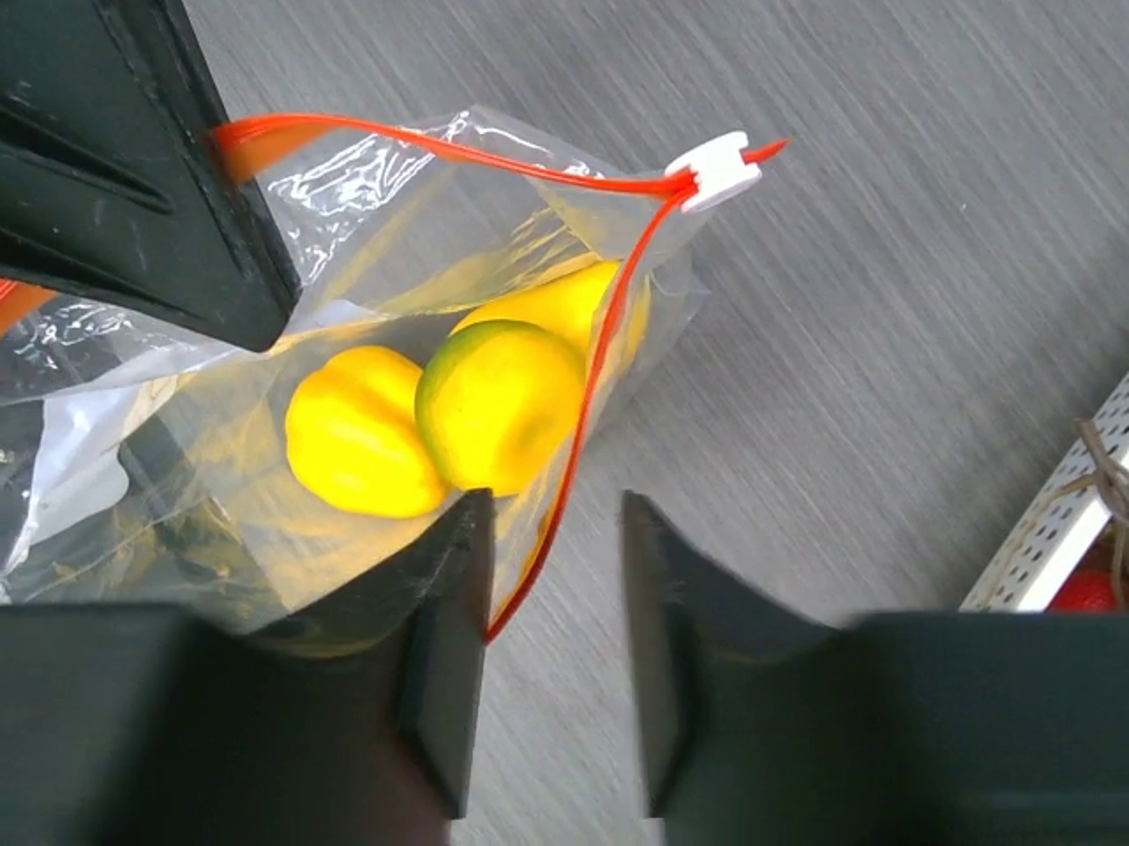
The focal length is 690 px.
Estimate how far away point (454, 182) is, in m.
0.379
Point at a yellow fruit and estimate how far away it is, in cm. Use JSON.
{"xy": [355, 448], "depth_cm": 30.6}
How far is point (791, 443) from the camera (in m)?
0.372
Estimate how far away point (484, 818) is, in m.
0.395
